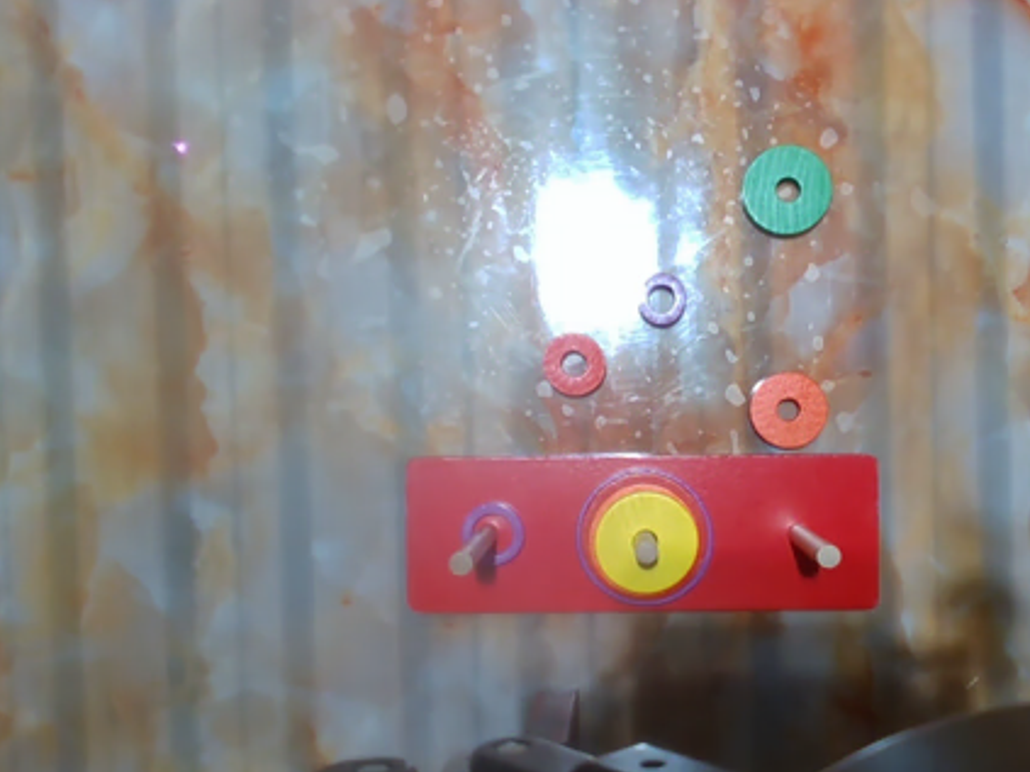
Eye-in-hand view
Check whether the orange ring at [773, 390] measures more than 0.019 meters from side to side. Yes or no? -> Yes.
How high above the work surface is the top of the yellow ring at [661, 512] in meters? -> Its top is 0.044 meters up.
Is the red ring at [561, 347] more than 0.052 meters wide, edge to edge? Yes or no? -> No.
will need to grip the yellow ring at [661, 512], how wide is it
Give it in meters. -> About 0.038 meters across.
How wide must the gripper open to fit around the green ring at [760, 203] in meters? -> About 0.033 meters across.
